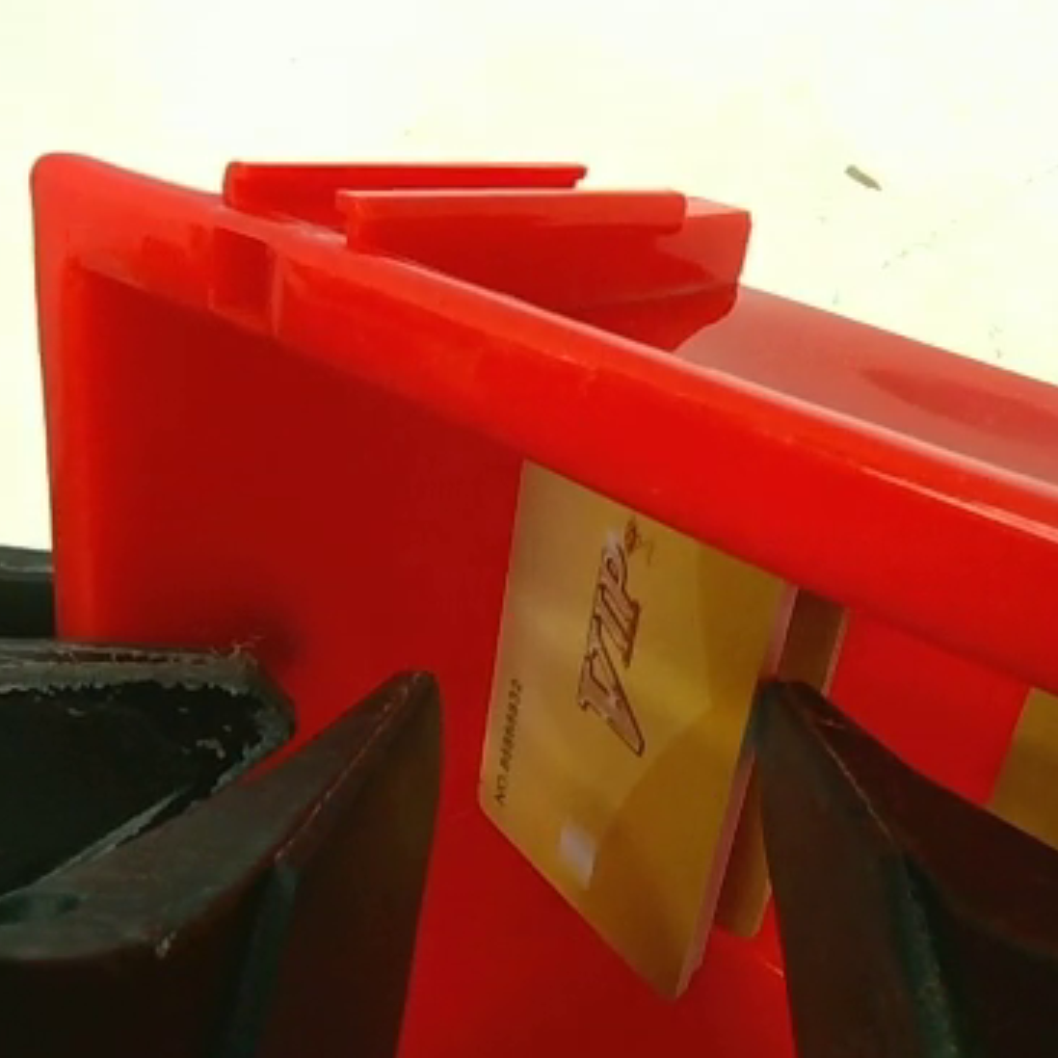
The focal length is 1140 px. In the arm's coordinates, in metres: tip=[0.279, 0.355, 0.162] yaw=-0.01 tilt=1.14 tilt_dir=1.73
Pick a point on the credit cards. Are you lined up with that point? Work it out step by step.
Credit cards: at (625, 698)
Spot straight below the gripper: (608, 709)
Error right in the picture ≈ 0.002 m
Error up in the picture ≈ 0.002 m
Picture right, in the arm's axes = (cos(yaw), sin(yaw)) = (cos(-0.01), sin(-0.01)) = (1.000, -0.010)
Picture up, in the arm's axes = (-sin(yaw), cos(yaw)) = (0.010, 1.000)
Move = error right × picture right + error up × picture up = 0.002 × (1.000, -0.010) + 0.002 × (0.010, 1.000) = (0.002, 0.002) m
New position = tip + move = (0.279, 0.355) + (0.002, 0.002) = (0.281, 0.357) m
Distance to move = √(0.002² + 0.002²) = 0.003 m
Lined up (within 0.02 m)? 0.003 < 0.02, so yes
